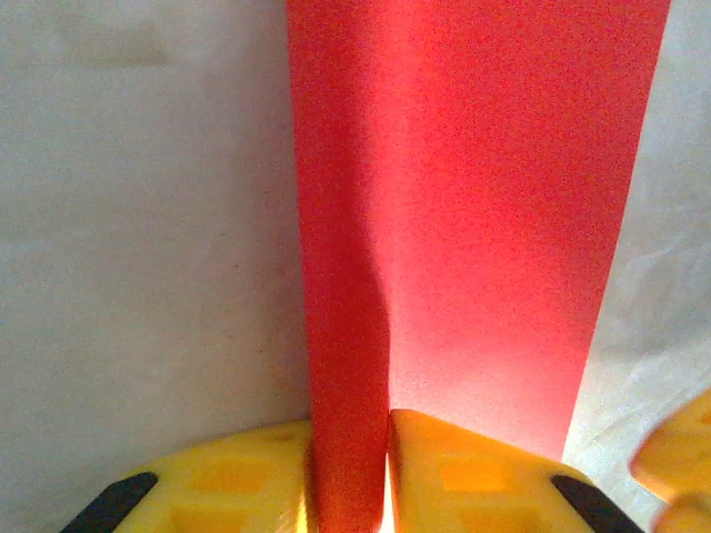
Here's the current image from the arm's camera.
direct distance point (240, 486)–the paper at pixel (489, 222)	0.07 m.
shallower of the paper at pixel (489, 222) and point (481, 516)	Point (481, 516).
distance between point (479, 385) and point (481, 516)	0.05 m.
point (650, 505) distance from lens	0.20 m.
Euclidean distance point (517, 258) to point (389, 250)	0.04 m.
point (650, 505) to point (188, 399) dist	0.23 m.
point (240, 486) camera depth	0.07 m.
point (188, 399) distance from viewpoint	0.07 m.
